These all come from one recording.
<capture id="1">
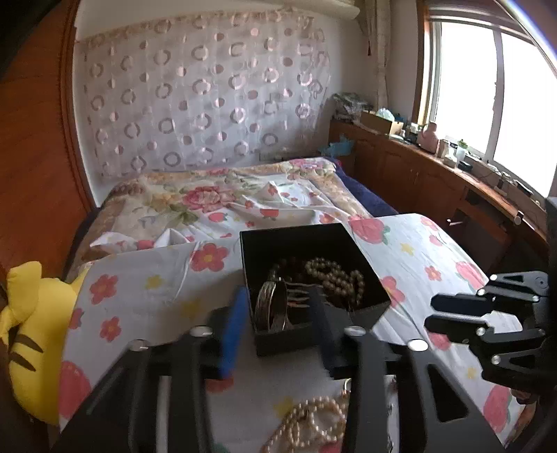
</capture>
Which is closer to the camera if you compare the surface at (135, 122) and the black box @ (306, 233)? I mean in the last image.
the black box @ (306, 233)
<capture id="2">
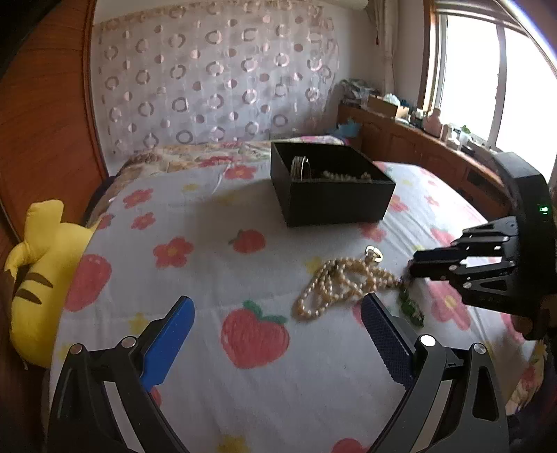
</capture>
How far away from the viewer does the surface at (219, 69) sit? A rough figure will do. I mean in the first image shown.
~1.3 metres
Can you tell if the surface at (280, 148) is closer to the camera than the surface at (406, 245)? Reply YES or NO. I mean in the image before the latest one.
NO
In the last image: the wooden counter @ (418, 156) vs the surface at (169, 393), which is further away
the wooden counter @ (418, 156)
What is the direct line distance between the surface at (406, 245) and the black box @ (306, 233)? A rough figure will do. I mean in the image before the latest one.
~0.2 metres
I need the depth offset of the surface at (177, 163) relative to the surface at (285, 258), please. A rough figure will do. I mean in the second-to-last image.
~1.5 metres
